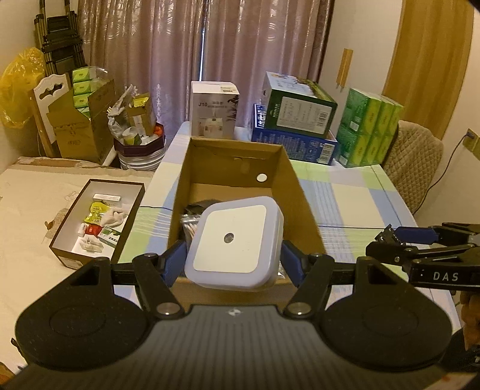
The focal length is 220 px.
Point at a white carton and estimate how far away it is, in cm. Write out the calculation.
Pixel: (214, 109)
Opposite edges: (189, 107), (237, 111)
Apparent span = √((237 - 189)² + (111 - 107)²) = 48 px
Physical span ≈ 13.9 cm
Distance = focal length × physical span / apparent span = 220 × 13.9 / 48 = 63.7 cm
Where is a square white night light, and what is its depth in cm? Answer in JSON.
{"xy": [234, 241], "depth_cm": 13.4}
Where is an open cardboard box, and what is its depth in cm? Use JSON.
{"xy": [300, 195], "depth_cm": 38.5}
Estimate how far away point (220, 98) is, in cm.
59.2
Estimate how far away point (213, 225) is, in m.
0.150
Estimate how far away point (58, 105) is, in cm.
86.6
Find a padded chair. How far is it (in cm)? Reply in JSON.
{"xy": [417, 159], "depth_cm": 79.2}
